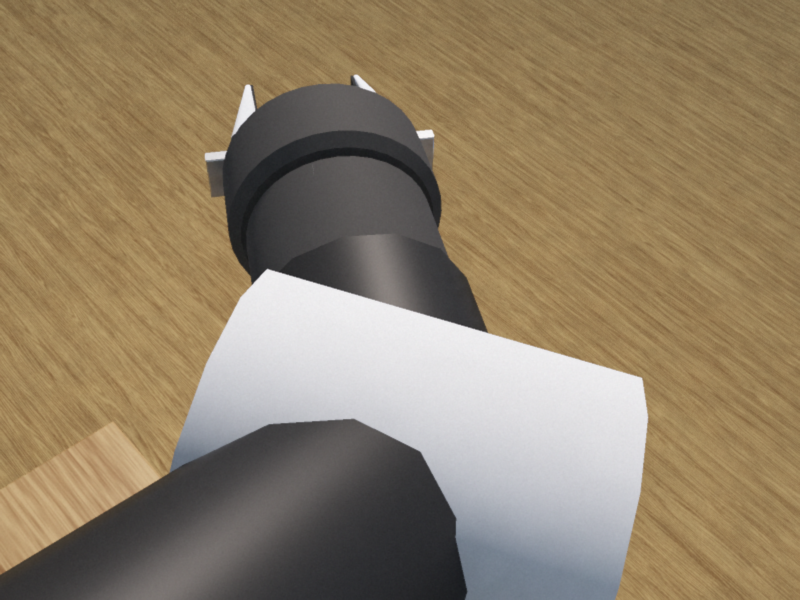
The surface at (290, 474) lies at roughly eight inches from the camera.
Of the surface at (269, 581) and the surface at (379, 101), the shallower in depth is the surface at (269, 581).
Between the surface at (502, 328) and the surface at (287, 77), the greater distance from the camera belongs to the surface at (287, 77).
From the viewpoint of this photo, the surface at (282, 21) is ninety-nine inches away.
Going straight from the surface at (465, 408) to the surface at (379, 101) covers seven inches.
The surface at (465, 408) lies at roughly nine inches from the camera.
